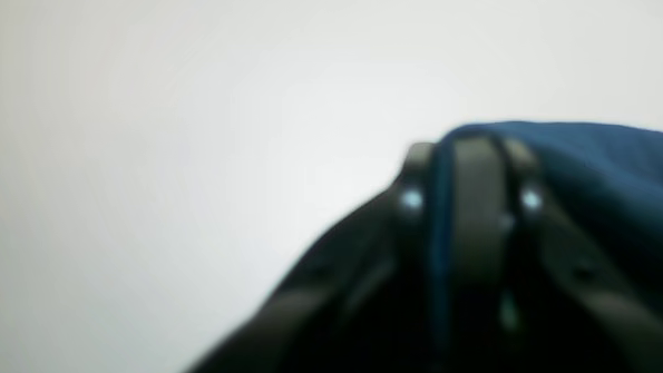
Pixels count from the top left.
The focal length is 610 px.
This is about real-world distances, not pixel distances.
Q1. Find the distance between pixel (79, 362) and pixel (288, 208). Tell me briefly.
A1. That's roughly 7.8 cm.

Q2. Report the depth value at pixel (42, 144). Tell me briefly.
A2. I'd estimate 23.6 cm.

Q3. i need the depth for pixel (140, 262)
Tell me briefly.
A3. Maybe 21.1 cm.

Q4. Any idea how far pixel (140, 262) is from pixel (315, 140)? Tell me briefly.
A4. Around 7.2 cm, point to point.

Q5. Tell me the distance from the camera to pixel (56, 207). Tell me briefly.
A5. It's about 22.3 cm away.

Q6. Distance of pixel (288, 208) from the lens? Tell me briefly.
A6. Its depth is about 21.8 cm.

